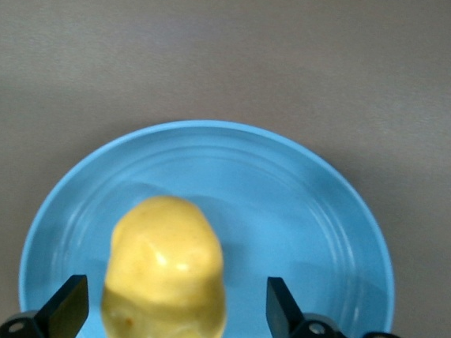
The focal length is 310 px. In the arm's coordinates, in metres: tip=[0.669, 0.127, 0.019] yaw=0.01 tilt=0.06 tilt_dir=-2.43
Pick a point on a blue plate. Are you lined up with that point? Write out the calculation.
Blue plate: at (288, 219)
Where the gripper would land: (180, 283)
Offset right in the picture ≈ 0.060 m
Offset up in the picture ≈ 0.031 m
Picture right, in the arm's axes = (cos(yaw), sin(yaw)) = (cos(0.01), sin(0.01)) = (1.000, 0.010)
Picture up, in the arm's axes = (-sin(yaw), cos(yaw)) = (-0.010, 1.000)
Move = offset right × picture right + offset up × picture up = 0.060 × (1.000, 0.010) + 0.031 × (-0.010, 1.000) = (0.060, 0.032) m
Goal = tip + move = (0.669, 0.127) + (0.060, 0.032) = (0.729, 0.159) m
Length of the move = √(0.060² + 0.032²) = 0.068 m
Lined up (within 0.02 m)? 0.068 ≥ 0.02, so no
